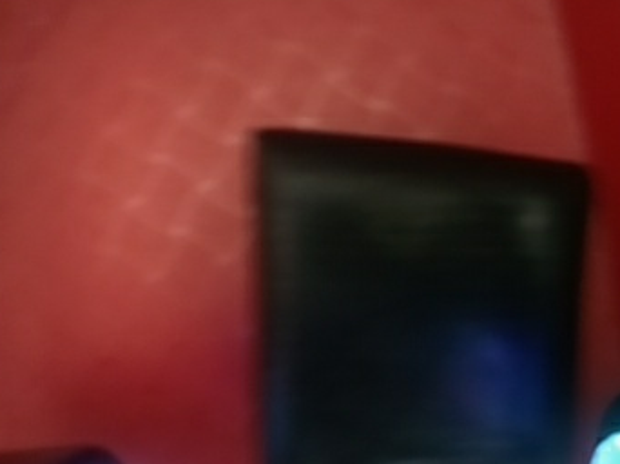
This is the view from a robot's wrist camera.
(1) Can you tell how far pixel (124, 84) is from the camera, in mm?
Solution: 95 mm
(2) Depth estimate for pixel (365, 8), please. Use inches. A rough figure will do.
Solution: 4 in
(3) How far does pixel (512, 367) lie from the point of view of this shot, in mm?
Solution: 69 mm
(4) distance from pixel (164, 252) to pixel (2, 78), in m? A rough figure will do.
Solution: 0.04 m
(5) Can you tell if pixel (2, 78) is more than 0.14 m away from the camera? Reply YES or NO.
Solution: NO
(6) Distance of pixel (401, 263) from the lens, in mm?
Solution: 69 mm
